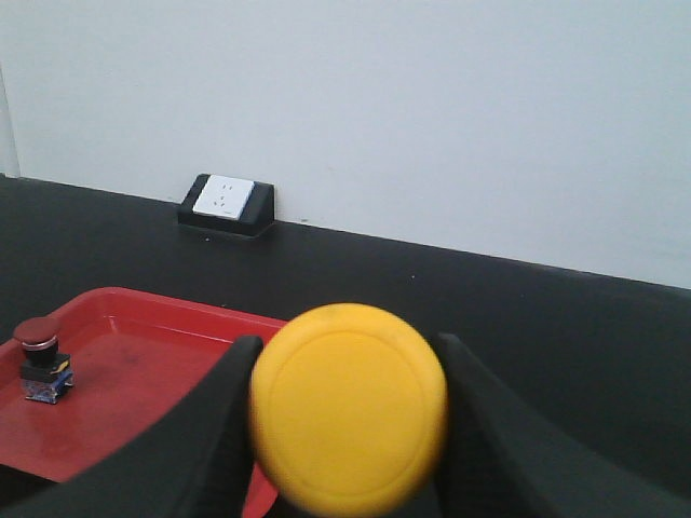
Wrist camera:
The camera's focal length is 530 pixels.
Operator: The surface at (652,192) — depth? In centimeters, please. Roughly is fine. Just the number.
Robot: 79
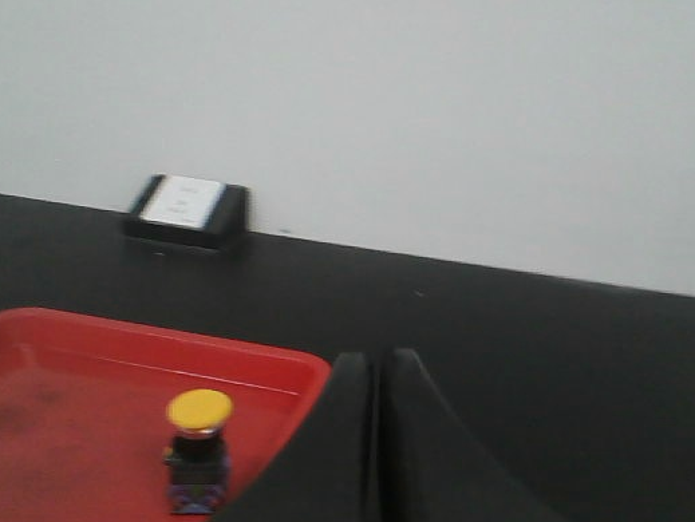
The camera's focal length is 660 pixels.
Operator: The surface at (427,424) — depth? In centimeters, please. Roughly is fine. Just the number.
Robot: 9
